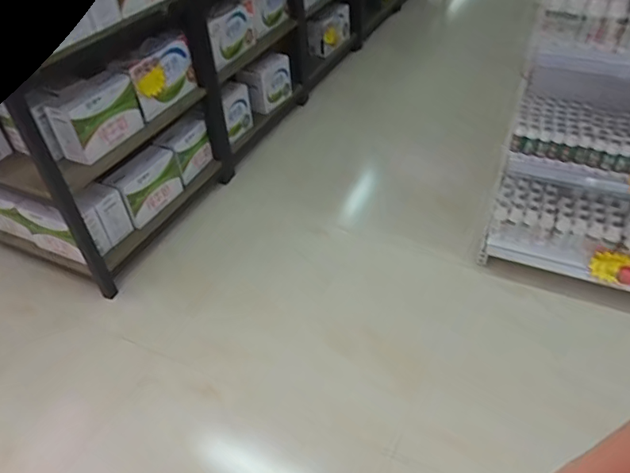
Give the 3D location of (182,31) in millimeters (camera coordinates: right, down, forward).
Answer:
(-471, -728, 1761)

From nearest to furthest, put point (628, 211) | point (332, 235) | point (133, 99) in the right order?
point (628, 211)
point (133, 99)
point (332, 235)

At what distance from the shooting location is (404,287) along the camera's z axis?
1.69m

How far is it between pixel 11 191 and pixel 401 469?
1401 mm

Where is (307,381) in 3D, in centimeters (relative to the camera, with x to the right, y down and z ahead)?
(-2.0, 38.9, 133.3)

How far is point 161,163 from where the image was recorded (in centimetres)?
180.8

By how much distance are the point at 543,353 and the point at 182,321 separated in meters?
1.14

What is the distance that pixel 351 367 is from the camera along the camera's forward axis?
1425 mm

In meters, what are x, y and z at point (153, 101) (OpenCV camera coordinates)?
(-0.559, -0.468, 1.718)

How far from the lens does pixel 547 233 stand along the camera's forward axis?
60.83 inches

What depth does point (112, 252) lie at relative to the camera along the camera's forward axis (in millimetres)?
1699

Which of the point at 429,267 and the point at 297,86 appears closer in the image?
the point at 429,267

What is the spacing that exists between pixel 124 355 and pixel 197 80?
1.04 m

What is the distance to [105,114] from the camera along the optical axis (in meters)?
1.52

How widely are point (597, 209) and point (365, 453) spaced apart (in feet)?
3.30

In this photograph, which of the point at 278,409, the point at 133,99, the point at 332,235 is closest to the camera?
the point at 278,409

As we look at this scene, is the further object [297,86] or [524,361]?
[297,86]

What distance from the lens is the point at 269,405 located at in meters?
1.36

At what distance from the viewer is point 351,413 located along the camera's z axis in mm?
1302

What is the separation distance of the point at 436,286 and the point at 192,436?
0.90 meters

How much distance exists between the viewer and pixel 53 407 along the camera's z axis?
1.44m

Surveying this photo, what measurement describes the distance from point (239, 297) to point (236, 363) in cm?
24.6

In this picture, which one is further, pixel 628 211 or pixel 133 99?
pixel 133 99
